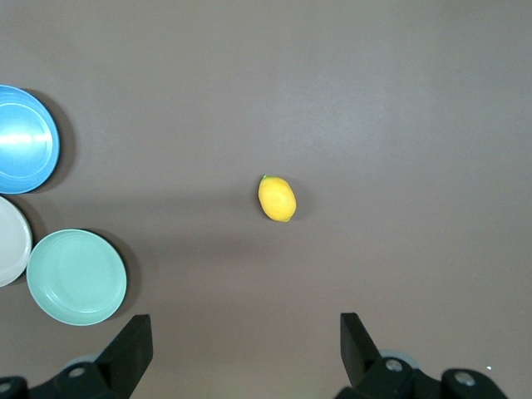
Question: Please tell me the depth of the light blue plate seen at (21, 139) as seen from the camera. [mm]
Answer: 602 mm

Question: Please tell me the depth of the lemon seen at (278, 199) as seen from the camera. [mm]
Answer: 552 mm

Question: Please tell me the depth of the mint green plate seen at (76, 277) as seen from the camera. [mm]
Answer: 646 mm

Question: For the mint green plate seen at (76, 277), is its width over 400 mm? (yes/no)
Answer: no

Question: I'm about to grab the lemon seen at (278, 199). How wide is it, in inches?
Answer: 2.7 in

